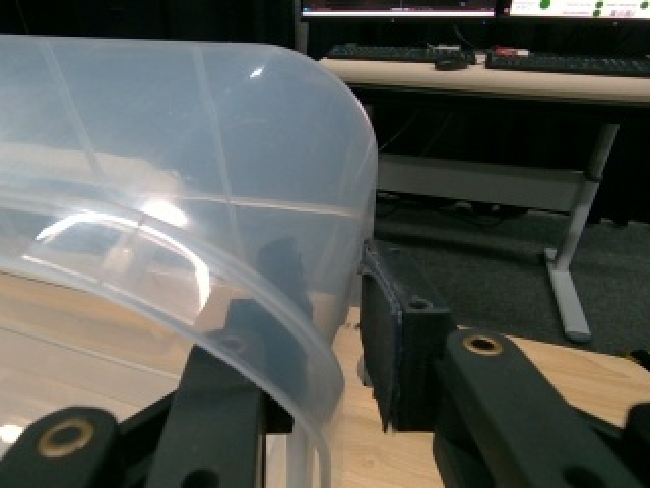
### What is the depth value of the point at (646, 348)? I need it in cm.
About 140 cm

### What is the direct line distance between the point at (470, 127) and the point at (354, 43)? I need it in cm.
About 61 cm

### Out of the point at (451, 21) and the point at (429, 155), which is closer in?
The point at (451, 21)

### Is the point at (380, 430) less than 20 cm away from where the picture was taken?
No

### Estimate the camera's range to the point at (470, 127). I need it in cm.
About 179 cm

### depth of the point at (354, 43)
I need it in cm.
About 146 cm

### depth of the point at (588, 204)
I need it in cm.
About 153 cm

